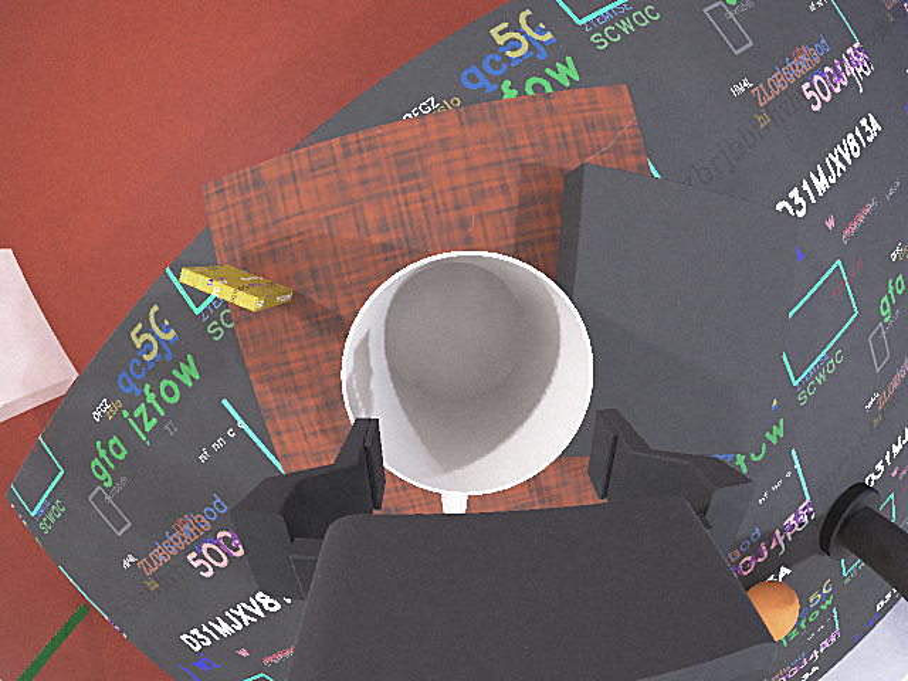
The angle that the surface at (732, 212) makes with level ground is 0°.
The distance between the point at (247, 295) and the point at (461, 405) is 5.6 inches.
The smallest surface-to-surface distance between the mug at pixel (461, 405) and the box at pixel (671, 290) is 0.5 inches.
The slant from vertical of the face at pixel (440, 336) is 90°.
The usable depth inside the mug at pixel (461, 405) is 4.6 inches.
